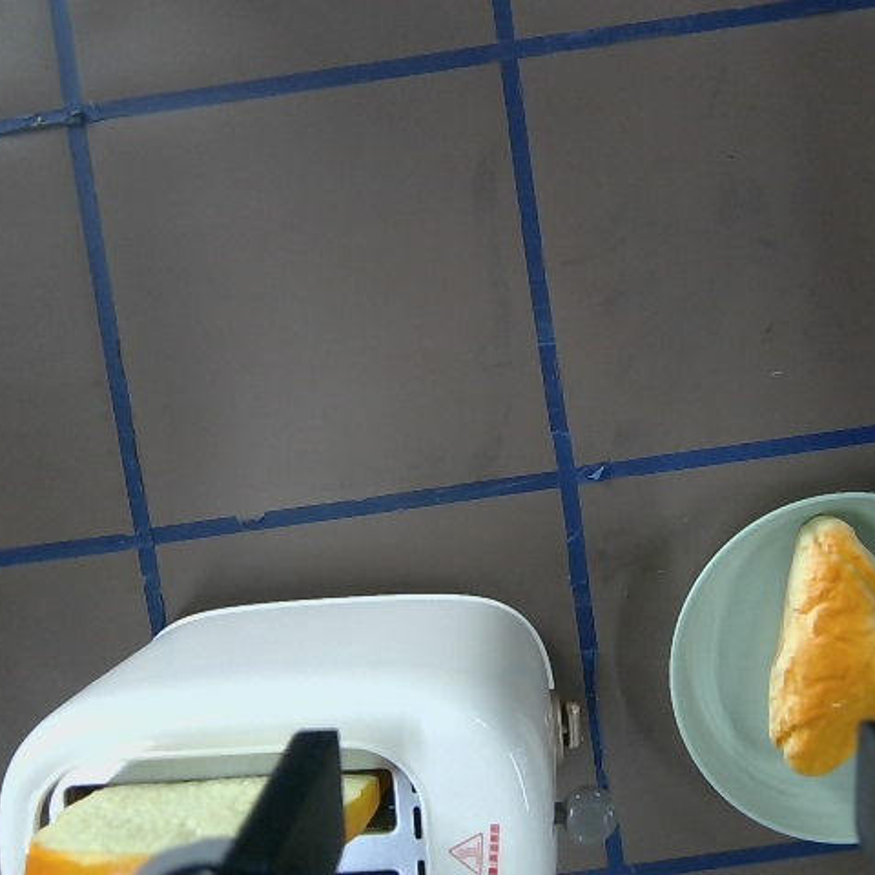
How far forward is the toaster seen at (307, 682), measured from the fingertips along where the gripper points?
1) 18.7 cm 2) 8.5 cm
1
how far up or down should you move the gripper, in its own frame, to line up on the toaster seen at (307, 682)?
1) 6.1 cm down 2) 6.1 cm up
1
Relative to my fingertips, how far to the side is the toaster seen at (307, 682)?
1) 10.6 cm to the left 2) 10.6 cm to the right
1
